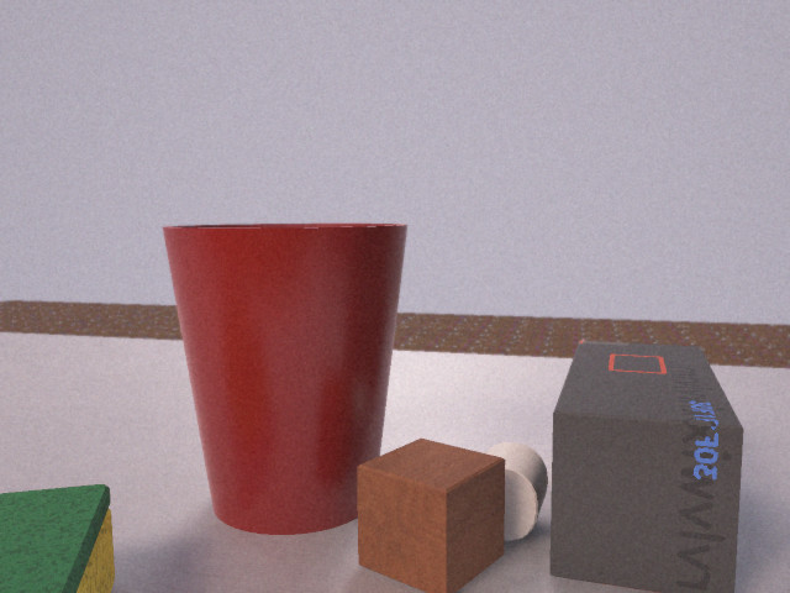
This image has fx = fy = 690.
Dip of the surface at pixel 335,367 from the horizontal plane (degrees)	83
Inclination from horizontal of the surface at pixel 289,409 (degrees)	83
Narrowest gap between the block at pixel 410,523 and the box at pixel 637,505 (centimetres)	1.5
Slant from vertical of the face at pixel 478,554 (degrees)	0
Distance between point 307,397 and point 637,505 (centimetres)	10.5
